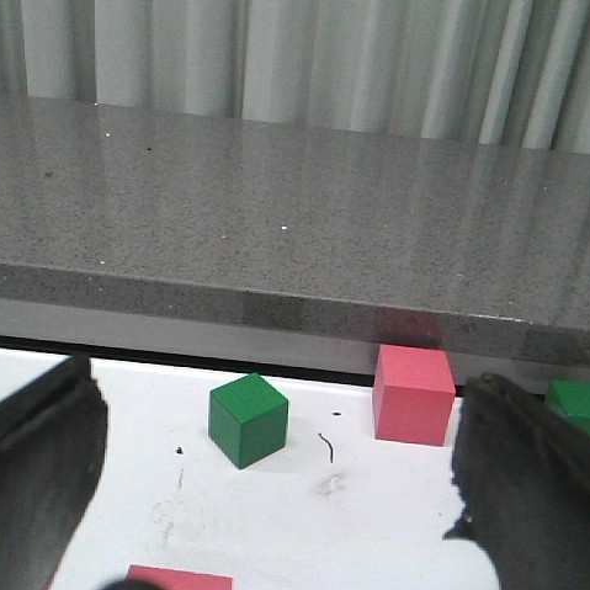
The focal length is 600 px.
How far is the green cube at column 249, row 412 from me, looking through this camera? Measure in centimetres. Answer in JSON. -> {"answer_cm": 47.7}
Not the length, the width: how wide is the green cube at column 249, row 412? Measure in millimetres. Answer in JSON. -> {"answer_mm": 74}
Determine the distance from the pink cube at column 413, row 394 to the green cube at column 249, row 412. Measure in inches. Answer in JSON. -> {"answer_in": 5.4}
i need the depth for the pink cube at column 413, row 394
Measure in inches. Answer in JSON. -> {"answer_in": 19.9}
